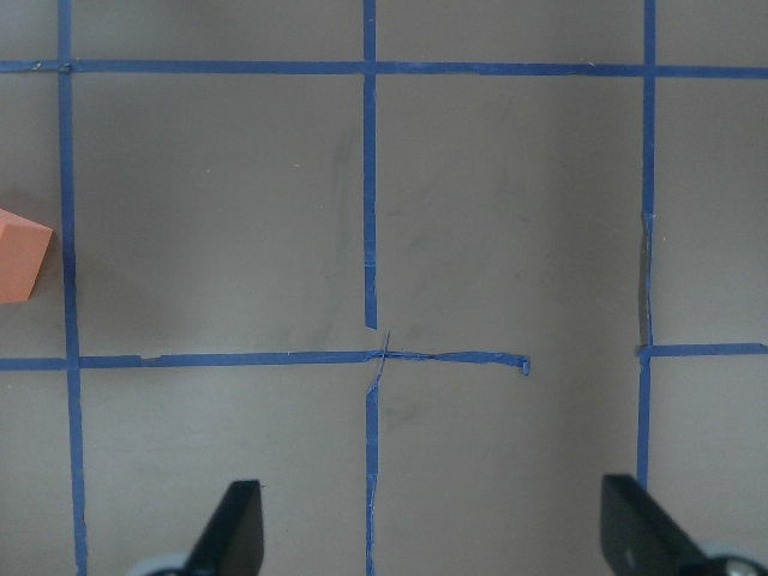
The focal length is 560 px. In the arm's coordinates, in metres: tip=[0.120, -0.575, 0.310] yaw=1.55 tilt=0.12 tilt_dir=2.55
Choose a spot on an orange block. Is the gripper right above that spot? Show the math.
Orange block: at (25, 239)
Spot straight below the gripper: (380, 360)
Error right in the picture ≈ -0.262 m
Error up in the picture ≈ 0.102 m
Picture right, in the arm's axes = (cos(yaw), sin(yaw)) = (cos(1.55), sin(1.55)) = (0.021, 1.000)
Picture up, in the arm's axes = (-sin(yaw), cos(yaw)) = (-1.000, 0.021)
Move = error right · picture right + error up · picture up = -0.262 · (0.021, 1.000) + 0.102 · (-1.000, 0.021) = (-0.108, -0.260) m
New position = tip + move = (0.120, -0.575) + (-0.108, -0.260) = (0.012, -0.835) m
Length of the move = √((-0.108)² + (-0.260)²) = 0.282 m
Lined up (within 0.02 m)? 0.282 ≥ 0.02, so no
